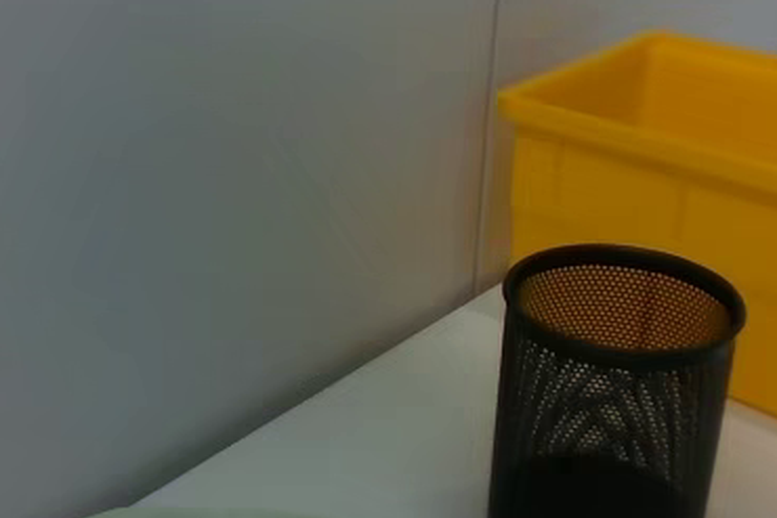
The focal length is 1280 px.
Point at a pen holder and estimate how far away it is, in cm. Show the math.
Location: (614, 416)
Endpoints: (498, 400), (719, 440)
Span in pixels = sqrt((719 - 498)^2 + (440 - 400)^2) = 225 px
True span: about 7.7 cm
Depth = focal length * true span / span in pixels = 1280 * 7.7 / 225 = 43.8 cm
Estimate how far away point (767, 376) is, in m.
0.56
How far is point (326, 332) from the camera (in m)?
0.59
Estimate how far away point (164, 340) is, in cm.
51.2
